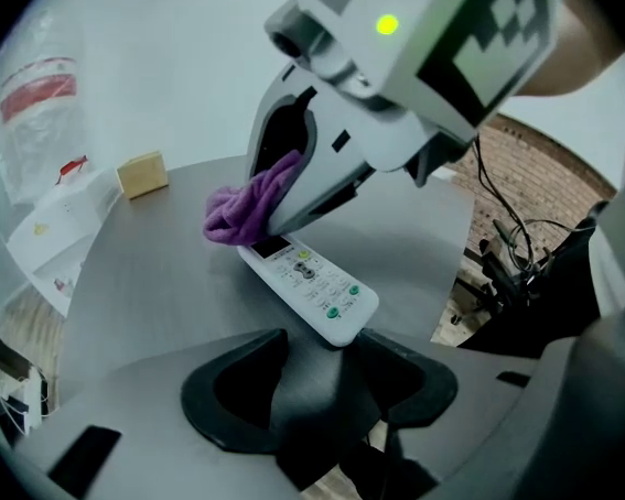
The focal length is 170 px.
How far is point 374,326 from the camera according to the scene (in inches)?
4.64

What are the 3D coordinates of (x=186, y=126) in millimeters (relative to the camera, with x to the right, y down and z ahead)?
(-452, -444, 433)

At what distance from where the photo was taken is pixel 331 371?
0.304 feet

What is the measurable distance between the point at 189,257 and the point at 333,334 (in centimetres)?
16.8

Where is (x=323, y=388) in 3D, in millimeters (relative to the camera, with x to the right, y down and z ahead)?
(6, 85, 85)

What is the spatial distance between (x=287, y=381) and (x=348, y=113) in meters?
0.158

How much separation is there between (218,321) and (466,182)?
197.3cm

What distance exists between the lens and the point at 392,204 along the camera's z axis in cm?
30.6

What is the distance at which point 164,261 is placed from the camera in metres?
0.152

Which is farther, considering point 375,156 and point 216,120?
point 216,120

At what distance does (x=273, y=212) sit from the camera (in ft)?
0.414

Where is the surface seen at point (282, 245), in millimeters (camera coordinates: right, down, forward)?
(-27, -5, 151)

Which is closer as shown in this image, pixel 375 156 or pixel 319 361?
pixel 375 156

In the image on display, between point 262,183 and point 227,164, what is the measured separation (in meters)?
0.502

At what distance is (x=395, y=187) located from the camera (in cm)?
39.9

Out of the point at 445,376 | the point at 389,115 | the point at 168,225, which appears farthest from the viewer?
the point at 168,225

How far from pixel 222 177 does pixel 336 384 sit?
46.5 centimetres

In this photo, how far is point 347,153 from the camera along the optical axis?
8.1 cm

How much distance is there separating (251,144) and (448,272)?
0.252 metres

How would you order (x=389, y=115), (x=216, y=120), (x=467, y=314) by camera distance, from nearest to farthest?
(x=389, y=115) < (x=216, y=120) < (x=467, y=314)

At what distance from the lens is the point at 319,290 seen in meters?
0.120

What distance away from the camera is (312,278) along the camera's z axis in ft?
0.417

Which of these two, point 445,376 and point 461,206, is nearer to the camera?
point 445,376
